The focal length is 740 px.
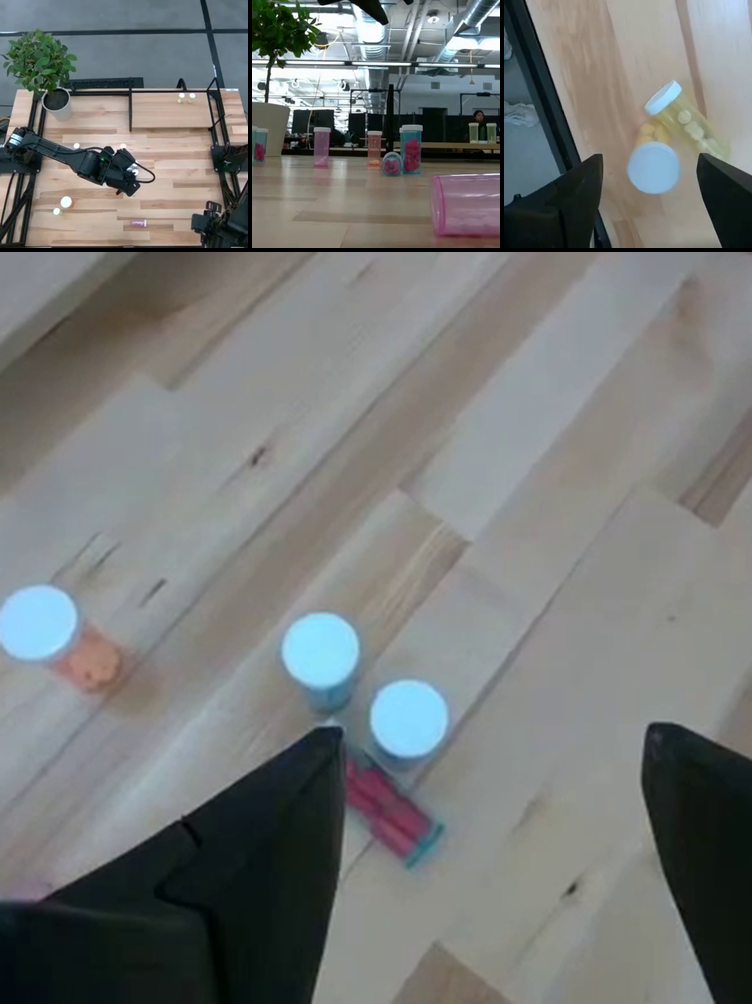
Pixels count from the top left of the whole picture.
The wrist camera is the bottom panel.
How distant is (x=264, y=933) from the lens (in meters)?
0.071

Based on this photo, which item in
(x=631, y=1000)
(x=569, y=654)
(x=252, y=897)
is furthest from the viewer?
(x=569, y=654)

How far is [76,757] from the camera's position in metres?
0.306

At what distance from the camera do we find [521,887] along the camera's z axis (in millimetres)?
295

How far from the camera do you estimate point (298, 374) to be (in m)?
0.362

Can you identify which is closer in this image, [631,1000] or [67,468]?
[631,1000]

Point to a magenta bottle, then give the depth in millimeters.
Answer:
[388,813], 291 millimeters

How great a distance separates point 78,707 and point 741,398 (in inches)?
13.72

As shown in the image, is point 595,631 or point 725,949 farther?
point 595,631

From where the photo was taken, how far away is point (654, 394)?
14.41 inches

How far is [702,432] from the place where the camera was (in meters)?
0.361

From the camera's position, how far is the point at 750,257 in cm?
39.5

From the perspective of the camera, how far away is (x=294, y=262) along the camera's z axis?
1.251 ft

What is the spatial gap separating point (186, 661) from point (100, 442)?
4.42 inches

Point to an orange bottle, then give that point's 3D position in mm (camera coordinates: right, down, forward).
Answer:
[37, 633], at (-113, 2, 257)

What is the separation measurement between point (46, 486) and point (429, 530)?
0.172 m

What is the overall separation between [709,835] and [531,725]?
0.766ft

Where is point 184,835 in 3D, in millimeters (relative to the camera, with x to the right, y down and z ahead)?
(-18, 20, 73)

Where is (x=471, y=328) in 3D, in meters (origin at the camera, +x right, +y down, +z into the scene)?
(0.049, -0.152, 0.374)
